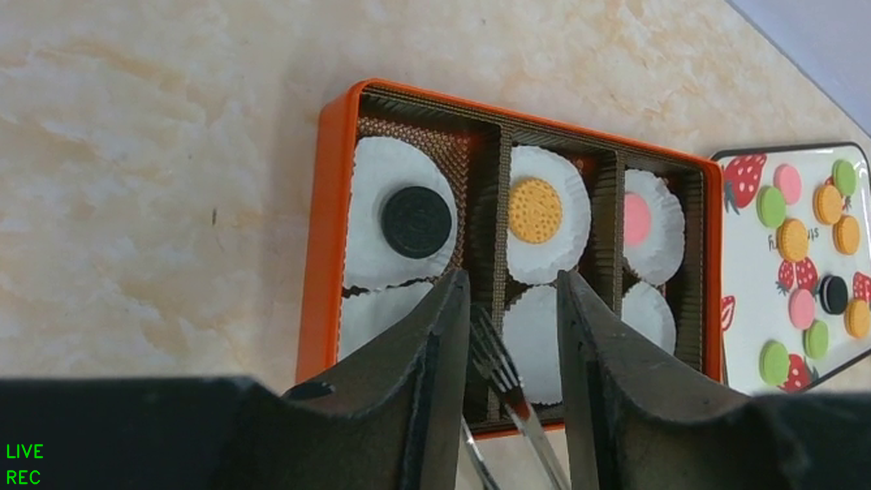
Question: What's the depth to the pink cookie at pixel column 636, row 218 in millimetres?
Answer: 478 mm.

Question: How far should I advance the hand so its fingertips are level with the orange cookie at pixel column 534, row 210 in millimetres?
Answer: 184 mm.

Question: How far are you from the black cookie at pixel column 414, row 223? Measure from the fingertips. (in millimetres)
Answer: 220 mm.

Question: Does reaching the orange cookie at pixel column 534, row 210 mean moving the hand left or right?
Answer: Right.

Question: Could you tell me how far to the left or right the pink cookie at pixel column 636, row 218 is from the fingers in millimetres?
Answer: 106 mm to the right.

